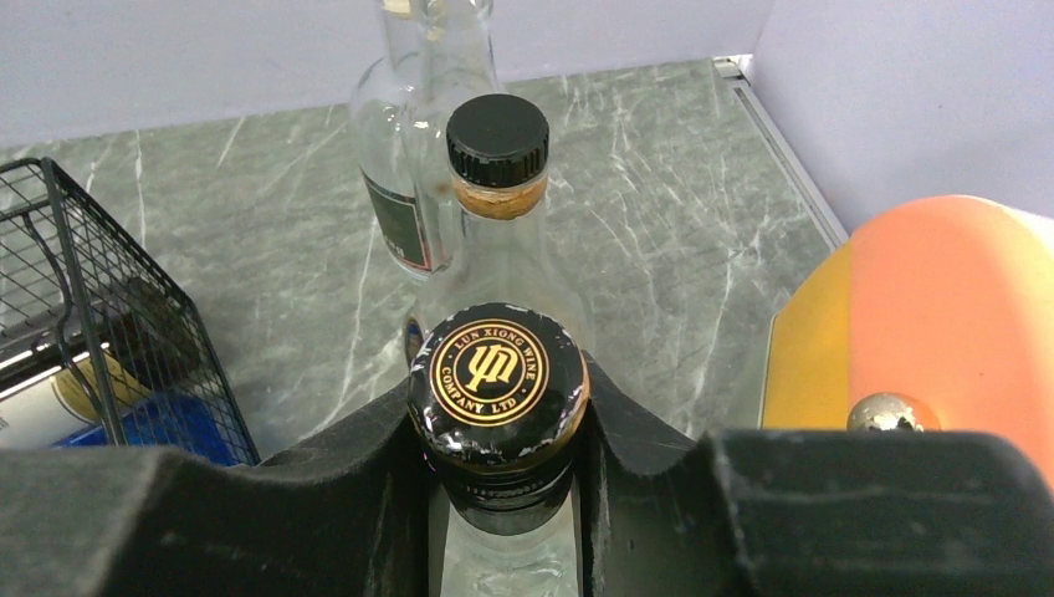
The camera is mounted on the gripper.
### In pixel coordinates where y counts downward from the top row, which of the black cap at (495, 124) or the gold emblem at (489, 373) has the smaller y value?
the black cap

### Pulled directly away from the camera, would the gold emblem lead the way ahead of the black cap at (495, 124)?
no

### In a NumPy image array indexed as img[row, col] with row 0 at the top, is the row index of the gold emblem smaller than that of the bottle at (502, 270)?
no

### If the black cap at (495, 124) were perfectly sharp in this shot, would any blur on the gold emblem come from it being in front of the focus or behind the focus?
in front of the focus

